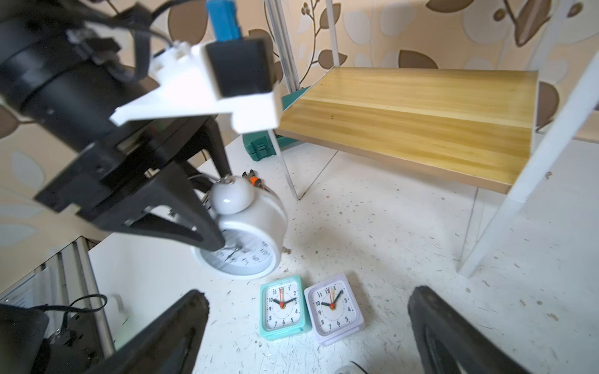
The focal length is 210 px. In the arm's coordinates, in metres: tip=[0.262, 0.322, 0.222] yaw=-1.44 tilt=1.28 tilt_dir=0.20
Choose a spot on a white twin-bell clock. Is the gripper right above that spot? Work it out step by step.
White twin-bell clock: pixel (259, 223)
Spot straight below the gripper: (347, 372)
Offset right in the image ≈ -0.047 m
Offset up in the image ≈ 0.071 m
Image right, in the arm's axes = (cos(yaw), sin(yaw)) = (cos(-1.44), sin(-1.44)) = (0.130, -0.991)
Image up, in the arm's axes = (-sin(yaw), cos(yaw)) = (0.991, 0.130)
Move = offset right × image right + offset up × image up = -0.047 × (0.130, -0.991) + 0.071 × (0.991, 0.130) = (0.064, 0.056) m
Target = tip + move = (0.262, 0.322) + (0.064, 0.056) = (0.326, 0.378) m
Distance to move = √(0.064² + 0.056²) = 0.085 m
Lined up (within 0.02 m)? 0.085 ≥ 0.02, so no
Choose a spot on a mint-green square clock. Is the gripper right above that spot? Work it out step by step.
Mint-green square clock: pixel (281, 308)
Spot straight below the gripper: (347, 372)
Offset right in the image ≈ -0.076 m
Offset up in the image ≈ 0.059 m
Image right, in the arm's axes = (cos(yaw), sin(yaw)) = (cos(-1.44), sin(-1.44)) = (0.130, -0.991)
Image up, in the arm's axes = (-sin(yaw), cos(yaw)) = (0.991, 0.130)
Move = offset right × image right + offset up × image up = -0.076 × (0.130, -0.991) + 0.059 × (0.991, 0.130) = (0.049, 0.083) m
Target = tip + move = (0.262, 0.322) + (0.049, 0.083) = (0.311, 0.405) m
Distance to move = √(0.049² + 0.083²) = 0.096 m
Lined up (within 0.02 m)? 0.096 ≥ 0.02, so no
